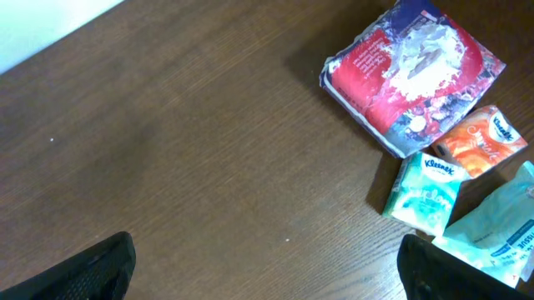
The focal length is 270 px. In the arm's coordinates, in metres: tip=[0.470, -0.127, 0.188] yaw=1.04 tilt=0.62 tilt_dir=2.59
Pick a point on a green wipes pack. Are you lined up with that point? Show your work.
Green wipes pack: at (421, 199)
Spot straight below the gripper: (262, 217)
Error right in the image ~ 0.155 m
Error up in the image ~ 0.019 m
Image right, in the arm's axes = (cos(yaw), sin(yaw)) = (cos(1.04), sin(1.04)) = (0.506, 0.862)
Image up, in the arm's axes = (-sin(yaw), cos(yaw)) = (-0.862, 0.506)
Move = error right * image right + error up * image up = 0.155 * (0.506, 0.862) + 0.019 * (-0.862, 0.506) = (0.062, 0.143) m
Target = tip + move = (0.470, -0.127) + (0.062, 0.143) = (0.532, 0.016) m
Length of the move = sqrt(0.062**2 + 0.143**2) = 0.156 m
Lined up (within 0.02 m)? 0.156 >= 0.02, so no
